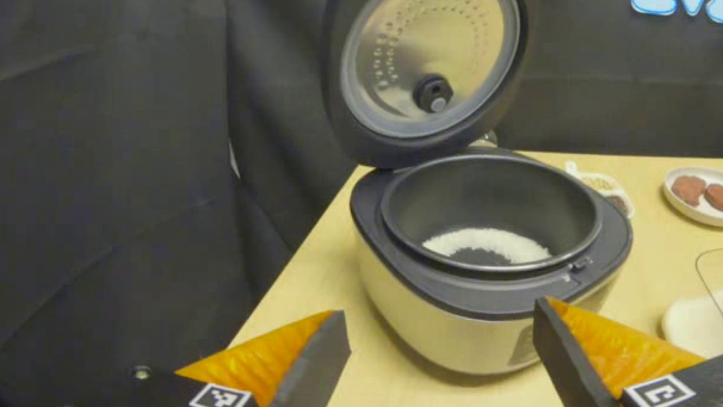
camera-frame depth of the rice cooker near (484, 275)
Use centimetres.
28.5 cm
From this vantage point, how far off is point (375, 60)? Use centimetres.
34.2 cm
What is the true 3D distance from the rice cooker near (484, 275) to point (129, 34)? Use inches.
28.4 in
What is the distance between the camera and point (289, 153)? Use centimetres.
93.1 cm
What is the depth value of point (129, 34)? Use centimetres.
54.9 cm
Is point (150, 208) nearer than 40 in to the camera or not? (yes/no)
yes
